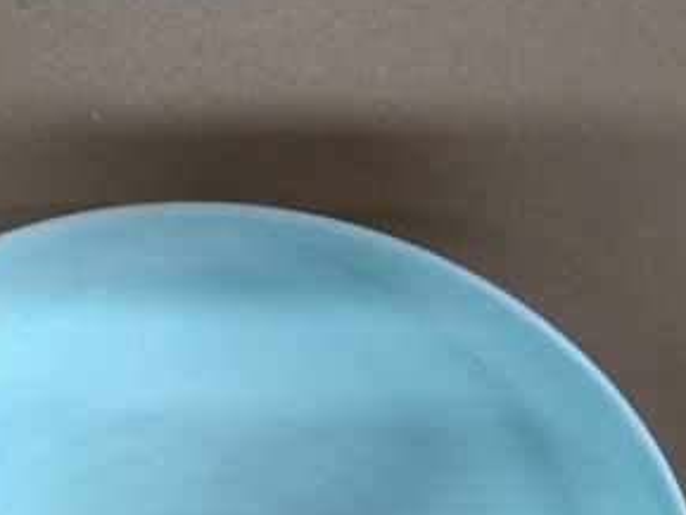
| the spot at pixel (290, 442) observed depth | 17 cm |
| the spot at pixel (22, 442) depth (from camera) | 17 cm |
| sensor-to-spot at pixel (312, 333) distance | 17 cm |
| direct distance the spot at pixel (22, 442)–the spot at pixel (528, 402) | 9 cm |
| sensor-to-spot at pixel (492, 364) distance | 16 cm |
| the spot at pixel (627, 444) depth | 16 cm |
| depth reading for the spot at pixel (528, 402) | 17 cm |
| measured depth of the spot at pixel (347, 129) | 16 cm |
